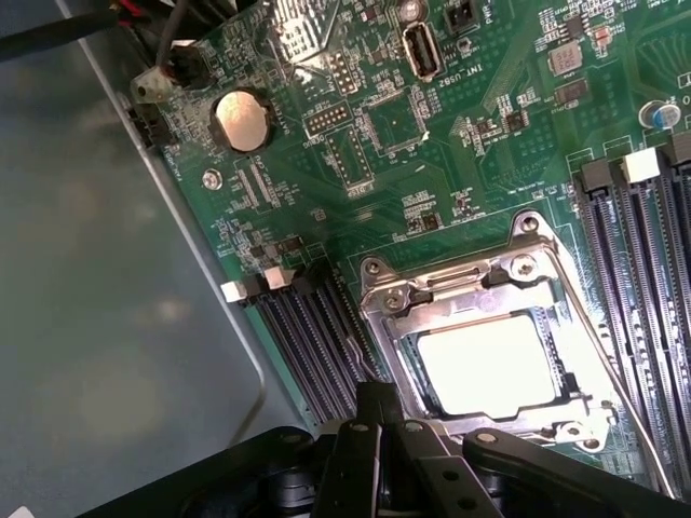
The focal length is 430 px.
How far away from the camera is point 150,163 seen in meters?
0.163

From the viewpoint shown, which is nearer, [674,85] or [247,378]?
[674,85]

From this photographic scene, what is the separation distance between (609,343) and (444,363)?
0.057 m

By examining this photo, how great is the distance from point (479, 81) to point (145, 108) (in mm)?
116

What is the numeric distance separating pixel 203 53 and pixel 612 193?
141 millimetres

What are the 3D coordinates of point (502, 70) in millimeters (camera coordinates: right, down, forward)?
(46, -57, 124)

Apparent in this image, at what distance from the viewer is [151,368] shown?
0.140 m

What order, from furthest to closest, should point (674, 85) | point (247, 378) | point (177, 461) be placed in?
point (247, 378) → point (177, 461) → point (674, 85)

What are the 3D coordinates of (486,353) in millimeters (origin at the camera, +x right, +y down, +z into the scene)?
(51, 33, 154)

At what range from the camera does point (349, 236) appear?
0.522 ft

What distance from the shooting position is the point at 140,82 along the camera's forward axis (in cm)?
15.7

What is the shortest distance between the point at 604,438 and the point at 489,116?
130mm

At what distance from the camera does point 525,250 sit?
13.8cm

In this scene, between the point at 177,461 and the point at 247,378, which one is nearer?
the point at 177,461

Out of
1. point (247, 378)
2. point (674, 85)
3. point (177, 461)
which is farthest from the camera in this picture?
point (247, 378)

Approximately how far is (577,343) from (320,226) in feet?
0.331

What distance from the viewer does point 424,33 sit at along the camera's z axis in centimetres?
11.3

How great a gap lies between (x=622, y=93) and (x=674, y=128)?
18mm

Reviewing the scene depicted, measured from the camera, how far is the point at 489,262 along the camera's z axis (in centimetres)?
14.3

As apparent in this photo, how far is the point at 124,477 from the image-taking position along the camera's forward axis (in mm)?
122

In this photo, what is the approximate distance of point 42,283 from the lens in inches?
4.55

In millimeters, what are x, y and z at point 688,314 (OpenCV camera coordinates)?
(110, 16, 134)

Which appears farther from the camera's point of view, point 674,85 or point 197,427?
point 197,427
